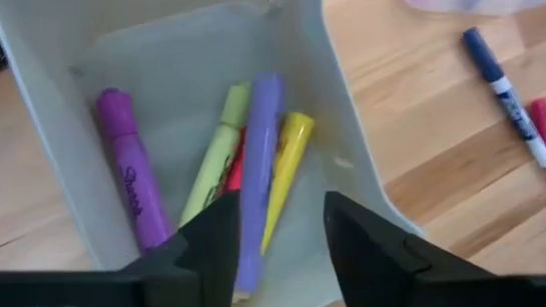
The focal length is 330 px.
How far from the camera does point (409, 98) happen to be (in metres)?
0.25

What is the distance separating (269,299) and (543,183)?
25.9 centimetres

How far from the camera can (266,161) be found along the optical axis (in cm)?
19.0

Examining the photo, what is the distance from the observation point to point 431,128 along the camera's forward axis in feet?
0.84

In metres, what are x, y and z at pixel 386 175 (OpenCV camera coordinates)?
(0.084, 0.016, 0.245)

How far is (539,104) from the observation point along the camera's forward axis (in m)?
0.28

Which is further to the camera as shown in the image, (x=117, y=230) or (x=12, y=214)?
(x=12, y=214)

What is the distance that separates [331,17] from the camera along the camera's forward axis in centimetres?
23.2

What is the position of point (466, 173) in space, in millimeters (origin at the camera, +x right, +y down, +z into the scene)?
(155, 16, 266)

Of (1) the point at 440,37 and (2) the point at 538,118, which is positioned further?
(2) the point at 538,118

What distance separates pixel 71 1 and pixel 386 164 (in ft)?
0.71

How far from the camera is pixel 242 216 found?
18.6cm

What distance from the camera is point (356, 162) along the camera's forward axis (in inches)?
7.36

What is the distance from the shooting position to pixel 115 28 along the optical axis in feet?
0.57

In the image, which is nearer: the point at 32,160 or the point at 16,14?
the point at 16,14

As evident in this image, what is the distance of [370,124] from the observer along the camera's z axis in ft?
0.79

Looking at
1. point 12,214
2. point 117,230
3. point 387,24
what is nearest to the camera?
point 117,230

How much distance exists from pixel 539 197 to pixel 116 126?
340 mm

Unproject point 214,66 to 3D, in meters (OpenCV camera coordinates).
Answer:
(-0.037, -0.055, 0.203)

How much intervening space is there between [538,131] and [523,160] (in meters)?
0.03

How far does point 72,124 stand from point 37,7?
4.9cm

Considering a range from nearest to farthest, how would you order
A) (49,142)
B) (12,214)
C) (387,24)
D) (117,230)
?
(49,142) < (117,230) < (12,214) < (387,24)

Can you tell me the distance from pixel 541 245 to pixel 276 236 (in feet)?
0.80
